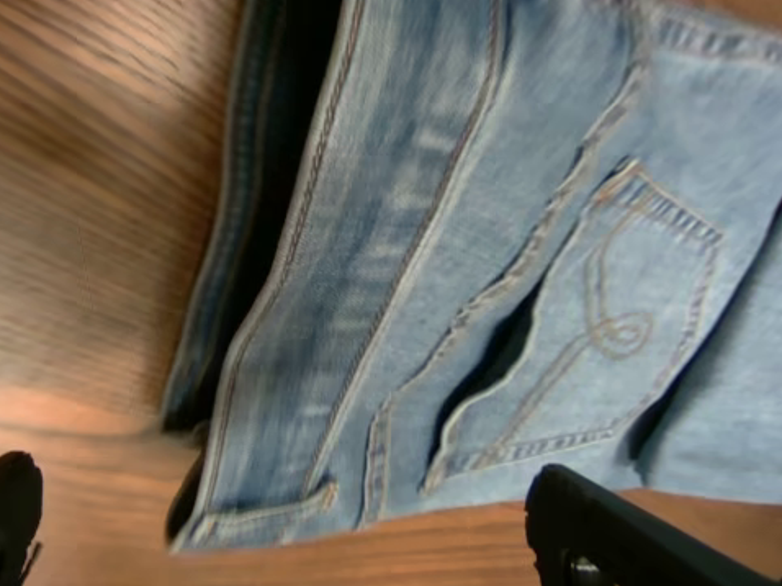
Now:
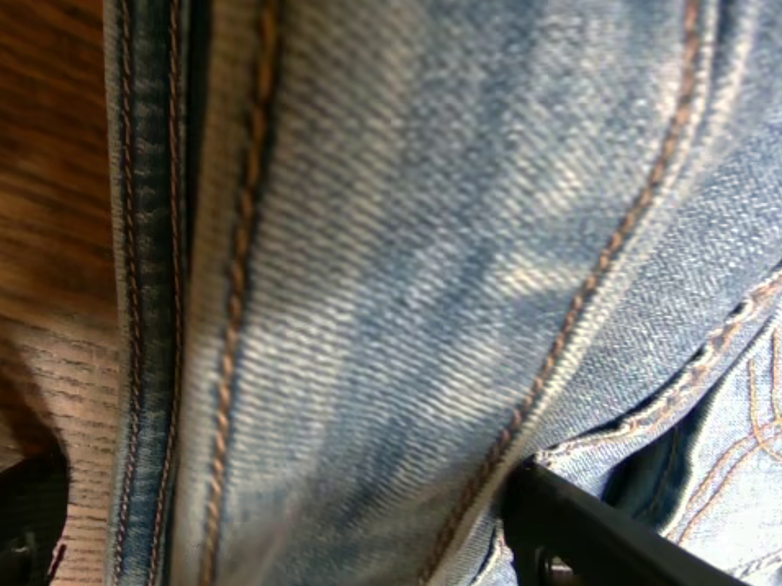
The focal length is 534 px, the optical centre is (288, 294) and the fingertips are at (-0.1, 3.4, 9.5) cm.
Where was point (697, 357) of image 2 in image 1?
[527, 244]
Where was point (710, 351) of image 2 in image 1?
[536, 238]
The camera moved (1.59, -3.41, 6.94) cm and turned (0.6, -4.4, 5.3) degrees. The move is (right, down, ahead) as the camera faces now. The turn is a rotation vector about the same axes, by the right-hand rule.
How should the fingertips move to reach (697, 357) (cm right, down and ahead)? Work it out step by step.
In image 1: (527, 244)
Lens distortion: small
Corrected for the turn = (527, 244) rotated by (-0.6, 4.4, -5.3) degrees = (572, 223)
Disparity in y = 223 - 357 = -134 px
Pixels from centre = 223 - 294 = -71 px
Depth = (focal length · move down - pixels from centre · move ahead) / disparity = (534 · (-3.41) - (-71) · 6.94) / (-134) = (-1820.94 - (-492.74)) / (-134) = -1328.2 / (-134) = 9.9 cm
Right of the camera = (x - centre x) · depth / focal length = (697 - 288) · 9.9 / 534 = 7.6 cm
Down from the camera = (y - centre y) · depth / focal length = (357 - 294) · 9.9 / 534 = 1.2 cm
Offset = (right, down, depth) - fingertips = (7.6, 1.2, 9.9) - (-0.1, 3.4, 9.5) = (7.7, -2.2, 0.4) cm
If I closed now, would that point be between the fingertips? no
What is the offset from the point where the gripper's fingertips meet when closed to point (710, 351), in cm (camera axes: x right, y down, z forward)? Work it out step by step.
In image 1: (536, 238)
Lens distortion: small
Corrected for the turn = (536, 238) rotated by (-0.6, 4.4, -5.3) degrees = (581, 216)
Disparity in y = 216 - 351 = -135 px
Pixels from centre = 216 - 294 = -78 px
Depth = (focal length · move down - pixels from centre · move ahead) / disparity = (534 · (-3.41) - (-78) · 6.94) / (-135) = (-1820.94 - (-541.32)) / (-135) = -1279.62 / (-135) = 9.5 cm
Right of the camera = (x - centre x) · depth / focal length = (710 - 288) · 9.5 / 534 = 7.5 cm
Down from the camera = (y - centre y) · depth / focal length = (351 - 294) · 9.5 / 534 = 1.0 cm
Offset = (right, down, depth) - fingertips = (7.5, 1.0, 9.5) - (-0.1, 3.4, 9.5) = (7.6, -2.4, 0.0) cm
If I closed now, would that point be between the fingertips? no
